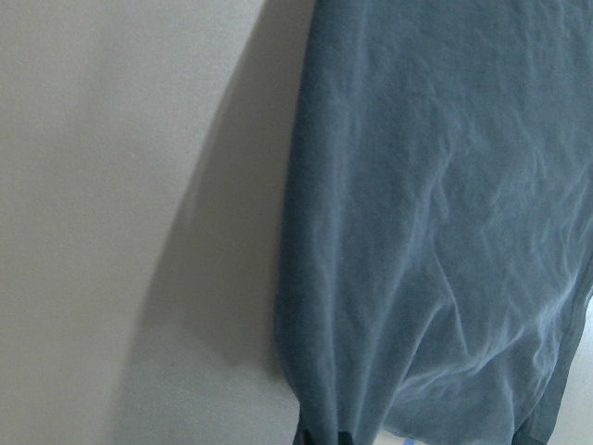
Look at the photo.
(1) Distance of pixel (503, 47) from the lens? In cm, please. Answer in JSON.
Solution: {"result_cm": 24.2}
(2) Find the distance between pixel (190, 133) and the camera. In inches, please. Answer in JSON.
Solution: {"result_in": 6.0}
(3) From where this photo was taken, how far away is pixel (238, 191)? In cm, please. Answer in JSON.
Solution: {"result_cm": 16.8}
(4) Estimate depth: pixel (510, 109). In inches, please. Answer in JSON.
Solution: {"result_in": 10.0}
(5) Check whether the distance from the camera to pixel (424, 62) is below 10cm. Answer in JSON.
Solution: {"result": false}
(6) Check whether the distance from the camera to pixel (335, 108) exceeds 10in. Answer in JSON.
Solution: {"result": false}
